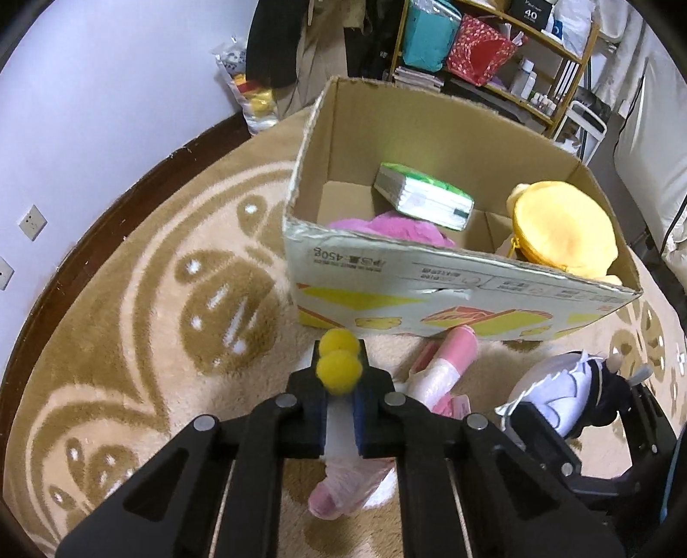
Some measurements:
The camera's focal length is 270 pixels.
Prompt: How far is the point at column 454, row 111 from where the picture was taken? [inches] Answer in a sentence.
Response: The point at column 454, row 111 appears at a camera distance of 6.2 inches.

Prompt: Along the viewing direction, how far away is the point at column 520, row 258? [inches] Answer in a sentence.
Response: Measured from the camera, the point at column 520, row 258 is 6.1 inches away.

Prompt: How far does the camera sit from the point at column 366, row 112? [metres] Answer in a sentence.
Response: The point at column 366, row 112 lies at roughly 0.170 metres from the camera.

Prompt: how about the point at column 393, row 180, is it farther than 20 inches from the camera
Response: no

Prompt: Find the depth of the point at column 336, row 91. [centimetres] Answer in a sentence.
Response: Along the camera's viewing axis, the point at column 336, row 91 is 15.4 centimetres out.

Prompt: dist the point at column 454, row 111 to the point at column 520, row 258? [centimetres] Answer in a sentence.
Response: The segment joining the point at column 454, row 111 and the point at column 520, row 258 has a length of 11.8 centimetres.

